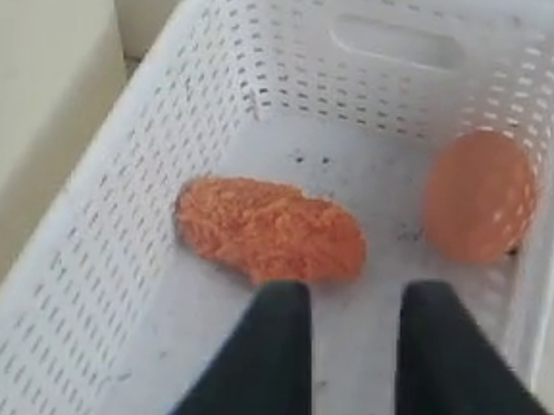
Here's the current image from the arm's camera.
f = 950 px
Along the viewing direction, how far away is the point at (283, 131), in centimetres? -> 40.7 centimetres
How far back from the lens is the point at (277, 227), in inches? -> 13.8 inches
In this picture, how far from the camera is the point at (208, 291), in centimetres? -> 36.8 centimetres
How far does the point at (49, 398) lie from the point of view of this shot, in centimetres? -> 31.3 centimetres
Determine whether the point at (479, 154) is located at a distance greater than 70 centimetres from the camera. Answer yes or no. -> no
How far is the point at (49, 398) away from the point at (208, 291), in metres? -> 0.076 metres
